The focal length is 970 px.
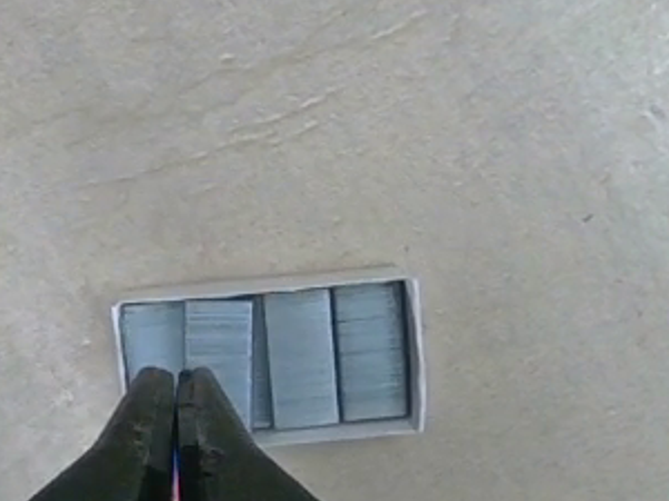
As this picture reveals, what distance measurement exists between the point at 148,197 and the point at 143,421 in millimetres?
76

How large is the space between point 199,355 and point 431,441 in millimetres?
50

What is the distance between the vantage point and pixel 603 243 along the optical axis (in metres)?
0.193

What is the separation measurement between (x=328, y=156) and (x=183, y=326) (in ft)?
0.140

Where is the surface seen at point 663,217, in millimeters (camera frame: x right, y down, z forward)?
(61, -6, 194)

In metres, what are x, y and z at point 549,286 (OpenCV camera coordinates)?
(0.040, 0.007, 0.194)

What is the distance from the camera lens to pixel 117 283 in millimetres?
184

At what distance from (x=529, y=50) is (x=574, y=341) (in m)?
0.056

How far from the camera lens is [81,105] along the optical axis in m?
0.178

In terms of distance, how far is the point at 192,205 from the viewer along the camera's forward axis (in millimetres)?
183

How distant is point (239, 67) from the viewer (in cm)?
18.0

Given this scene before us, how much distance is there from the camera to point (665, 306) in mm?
197

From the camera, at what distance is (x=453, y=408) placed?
19.6 centimetres

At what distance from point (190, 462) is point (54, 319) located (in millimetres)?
93

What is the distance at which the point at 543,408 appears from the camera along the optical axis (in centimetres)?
19.8

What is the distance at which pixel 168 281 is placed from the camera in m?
0.185

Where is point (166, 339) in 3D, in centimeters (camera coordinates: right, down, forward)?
(-3.3, 1.7, 18.6)

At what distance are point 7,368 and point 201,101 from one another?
65mm
